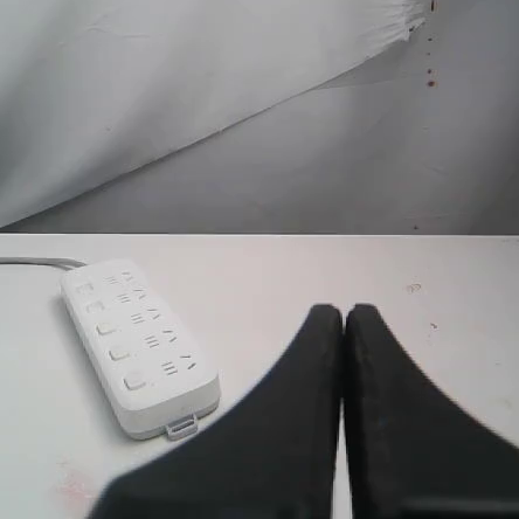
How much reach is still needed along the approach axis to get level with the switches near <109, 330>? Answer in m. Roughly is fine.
0.32 metres.
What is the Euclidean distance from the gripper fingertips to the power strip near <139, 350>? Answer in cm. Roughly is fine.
37 centimetres.
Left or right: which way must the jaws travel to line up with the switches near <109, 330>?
Left.
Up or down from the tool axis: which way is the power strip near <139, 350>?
Down.
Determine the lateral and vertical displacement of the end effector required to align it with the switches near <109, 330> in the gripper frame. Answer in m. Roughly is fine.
Left 0.19 metres, down 0.18 metres.
